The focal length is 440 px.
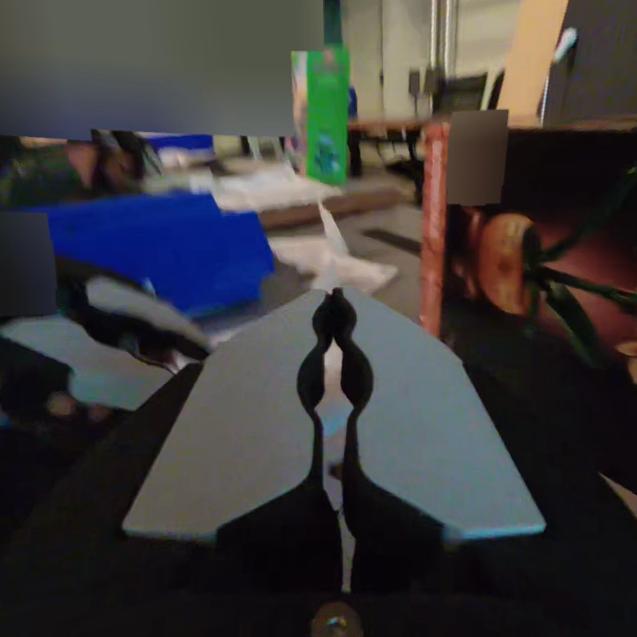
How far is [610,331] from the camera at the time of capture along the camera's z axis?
22.8 cm

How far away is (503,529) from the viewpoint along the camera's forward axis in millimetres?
62

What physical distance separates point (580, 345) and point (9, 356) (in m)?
0.286

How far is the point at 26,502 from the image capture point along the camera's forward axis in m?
0.285

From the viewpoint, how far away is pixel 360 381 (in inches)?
3.78

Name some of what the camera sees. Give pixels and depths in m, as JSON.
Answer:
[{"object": "blue bin", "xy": [165, 243], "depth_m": 0.445}, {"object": "orchid-printed box", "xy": [613, 312], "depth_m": 0.223}]

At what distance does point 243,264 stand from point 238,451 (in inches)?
16.91

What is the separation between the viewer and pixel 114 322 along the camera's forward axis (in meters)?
0.246

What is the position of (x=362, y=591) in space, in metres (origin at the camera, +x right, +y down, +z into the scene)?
(0.022, 0.130, 0.209)

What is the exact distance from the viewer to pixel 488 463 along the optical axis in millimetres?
71

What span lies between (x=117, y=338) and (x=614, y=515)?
0.242 meters

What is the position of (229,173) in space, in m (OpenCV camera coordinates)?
(-0.245, -0.406, 1.269)

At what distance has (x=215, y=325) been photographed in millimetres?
475

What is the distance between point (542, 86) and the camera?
0.352m
